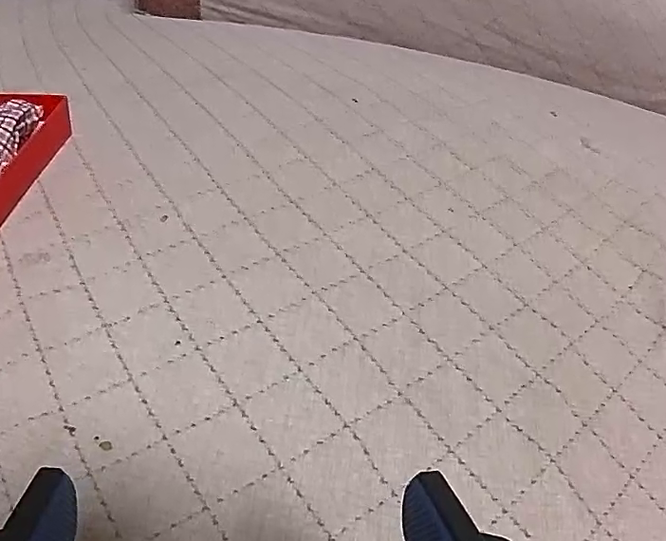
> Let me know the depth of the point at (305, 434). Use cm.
22.7
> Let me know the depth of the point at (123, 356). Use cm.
24.3
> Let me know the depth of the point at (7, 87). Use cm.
44.0
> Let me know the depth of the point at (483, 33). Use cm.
59.9
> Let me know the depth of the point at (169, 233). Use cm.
31.1
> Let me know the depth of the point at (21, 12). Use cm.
57.2
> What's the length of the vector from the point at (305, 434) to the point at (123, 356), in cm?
8.8
